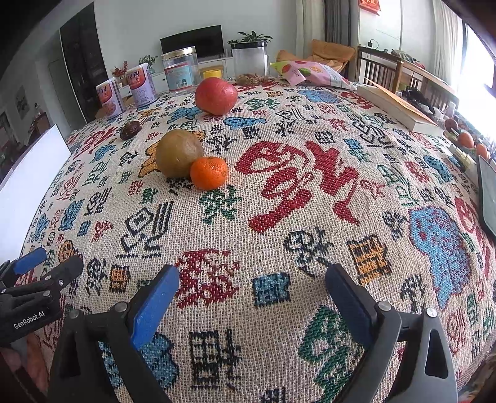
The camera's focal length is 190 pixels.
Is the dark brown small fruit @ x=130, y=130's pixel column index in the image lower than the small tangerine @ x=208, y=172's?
Yes.
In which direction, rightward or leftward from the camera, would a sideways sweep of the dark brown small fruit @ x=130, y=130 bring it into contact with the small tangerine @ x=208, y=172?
Rightward.
